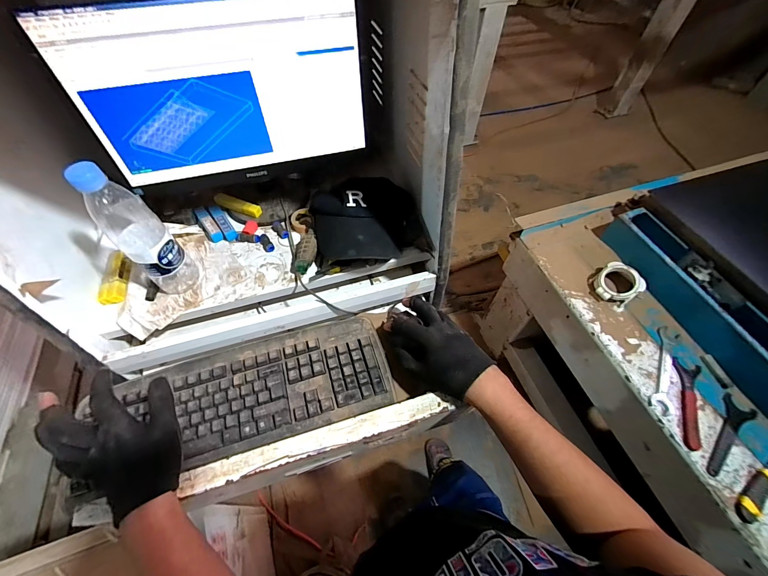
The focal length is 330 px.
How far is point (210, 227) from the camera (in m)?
0.611
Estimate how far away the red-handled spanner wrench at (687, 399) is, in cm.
86.6
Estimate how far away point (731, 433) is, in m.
0.803
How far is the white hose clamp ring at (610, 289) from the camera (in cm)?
102.2
